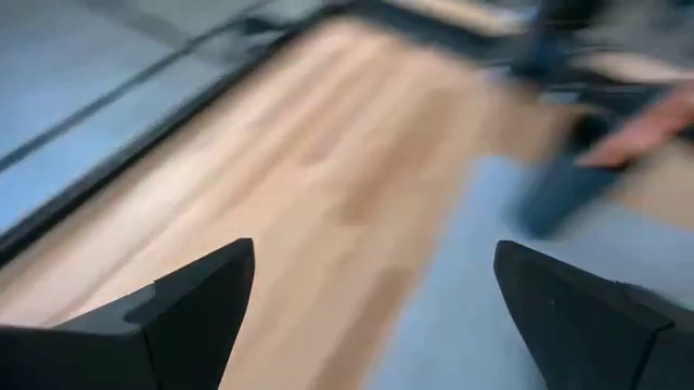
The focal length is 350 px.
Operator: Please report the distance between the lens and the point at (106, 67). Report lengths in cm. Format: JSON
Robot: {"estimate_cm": 186.7}
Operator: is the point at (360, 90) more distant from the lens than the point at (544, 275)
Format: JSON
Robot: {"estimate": true}
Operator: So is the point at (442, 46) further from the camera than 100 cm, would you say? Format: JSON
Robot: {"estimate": false}
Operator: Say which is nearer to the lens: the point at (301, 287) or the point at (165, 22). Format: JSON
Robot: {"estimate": "point at (301, 287)"}
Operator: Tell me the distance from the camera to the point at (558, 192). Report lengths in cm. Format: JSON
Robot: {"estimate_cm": 31.8}
